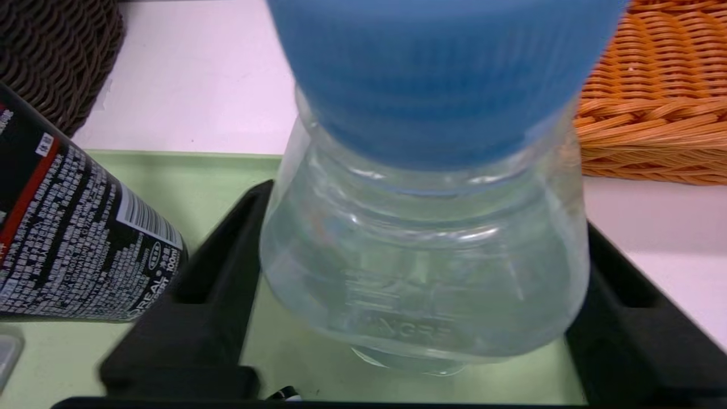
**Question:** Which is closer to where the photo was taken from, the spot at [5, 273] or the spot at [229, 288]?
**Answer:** Looking at the spot at [5, 273] and the spot at [229, 288], the camera sits closer to the spot at [229, 288].

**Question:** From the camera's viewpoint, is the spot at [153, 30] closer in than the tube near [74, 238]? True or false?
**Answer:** false

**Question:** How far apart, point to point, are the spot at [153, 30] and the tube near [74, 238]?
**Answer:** The 3D distance between the spot at [153, 30] and the tube near [74, 238] comes to 25.0 centimetres.

